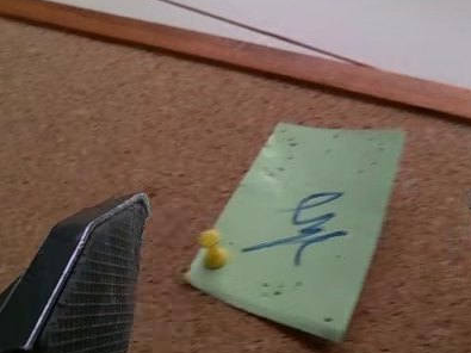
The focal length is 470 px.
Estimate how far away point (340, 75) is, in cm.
20.6
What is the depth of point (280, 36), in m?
0.233
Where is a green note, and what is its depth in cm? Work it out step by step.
Pixel: (303, 217)
Edges: (236, 191), (377, 239)
Span in pixels = √((377 - 236)² + (239 - 191)²) = 149 px
Physical span ≈ 5.2 cm
Depth = focal length · physical span / span in pixels = 470 · 5.2 / 149 = 16.4 cm
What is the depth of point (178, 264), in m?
0.152
